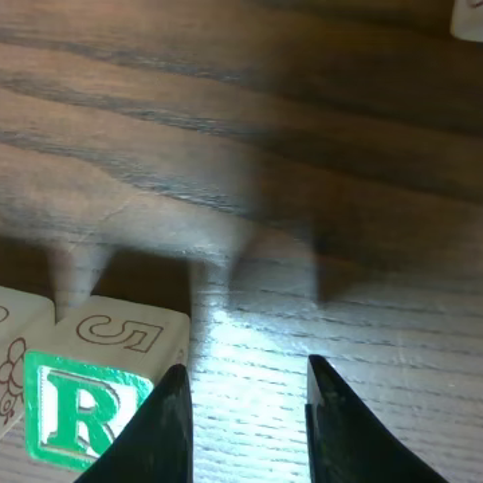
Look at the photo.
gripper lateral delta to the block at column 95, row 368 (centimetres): left 3
